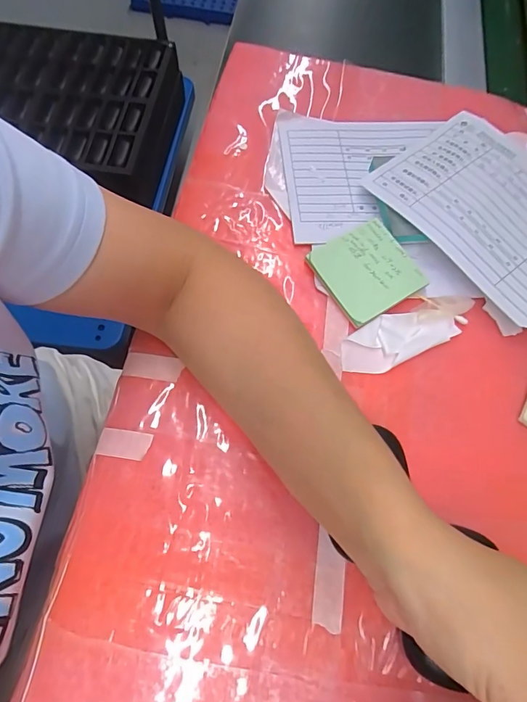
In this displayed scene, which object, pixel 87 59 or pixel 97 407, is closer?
pixel 97 407

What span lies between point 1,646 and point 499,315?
40.4 cm

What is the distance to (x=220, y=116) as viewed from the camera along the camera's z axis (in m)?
0.445

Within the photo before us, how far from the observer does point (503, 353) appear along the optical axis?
1.159 feet

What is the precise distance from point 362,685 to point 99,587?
0.571 feet

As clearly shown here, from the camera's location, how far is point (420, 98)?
0.488 m

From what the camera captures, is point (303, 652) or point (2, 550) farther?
point (303, 652)

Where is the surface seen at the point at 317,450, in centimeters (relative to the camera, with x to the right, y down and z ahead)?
(2.8, 5.2, 22.3)

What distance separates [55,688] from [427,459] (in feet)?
0.912

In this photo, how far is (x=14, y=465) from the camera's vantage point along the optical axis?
231mm

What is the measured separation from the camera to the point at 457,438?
1.054ft

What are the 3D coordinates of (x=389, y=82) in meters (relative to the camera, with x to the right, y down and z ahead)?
(0.143, -0.304, 0.483)

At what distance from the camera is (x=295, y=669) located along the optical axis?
0.263 m

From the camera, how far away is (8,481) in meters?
0.233

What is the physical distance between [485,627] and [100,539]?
0.226 metres

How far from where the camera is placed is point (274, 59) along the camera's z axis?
1.569 ft

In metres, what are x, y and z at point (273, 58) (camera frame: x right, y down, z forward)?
(0.011, -0.328, 0.478)

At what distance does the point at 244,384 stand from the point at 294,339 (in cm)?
4.0

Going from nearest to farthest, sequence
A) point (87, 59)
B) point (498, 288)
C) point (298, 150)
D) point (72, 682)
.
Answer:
point (72, 682) → point (498, 288) → point (298, 150) → point (87, 59)

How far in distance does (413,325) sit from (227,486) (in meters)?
0.197

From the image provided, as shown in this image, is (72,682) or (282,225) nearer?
(72,682)

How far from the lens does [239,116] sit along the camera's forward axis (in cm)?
44.6

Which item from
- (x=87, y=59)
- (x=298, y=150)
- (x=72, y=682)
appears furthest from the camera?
(x=87, y=59)
